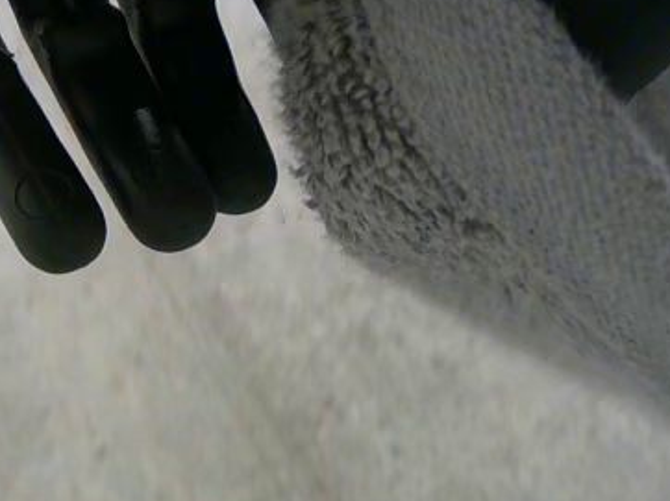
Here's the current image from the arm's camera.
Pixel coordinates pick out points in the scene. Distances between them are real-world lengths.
What distance is there between the point at x=204, y=470 and the point at x=28, y=300?
They're about 228 mm apart.
Could you estimate how far the point at x=330, y=263 is from the camera?
Roughly 769 mm from the viewpoint.
Estimate how far from the lens the point at x=204, y=470 is.
642 mm.
